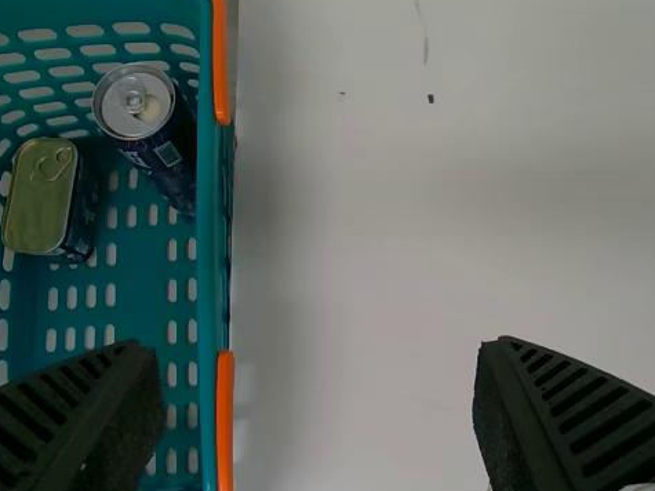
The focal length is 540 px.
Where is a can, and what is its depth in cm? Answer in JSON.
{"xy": [141, 112], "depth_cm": 34.1}
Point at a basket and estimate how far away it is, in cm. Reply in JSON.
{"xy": [13, 57], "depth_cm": 38.8}
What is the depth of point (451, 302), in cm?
32.5
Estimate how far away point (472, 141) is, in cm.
34.3
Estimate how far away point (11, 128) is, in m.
0.446
